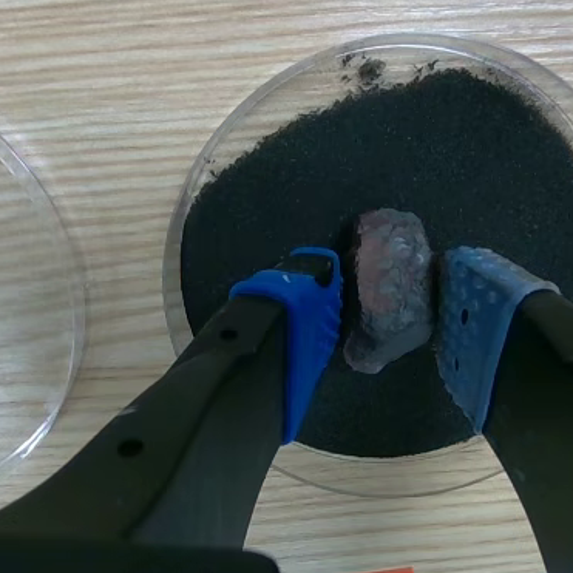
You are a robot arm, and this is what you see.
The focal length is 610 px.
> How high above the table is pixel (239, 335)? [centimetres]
2.5 centimetres
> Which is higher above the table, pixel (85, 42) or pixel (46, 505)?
Pixel (46, 505)
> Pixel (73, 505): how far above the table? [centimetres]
6.4 centimetres
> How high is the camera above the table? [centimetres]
12.4 centimetres
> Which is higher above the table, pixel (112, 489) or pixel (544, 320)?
Pixel (112, 489)
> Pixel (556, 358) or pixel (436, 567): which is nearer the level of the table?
Pixel (436, 567)
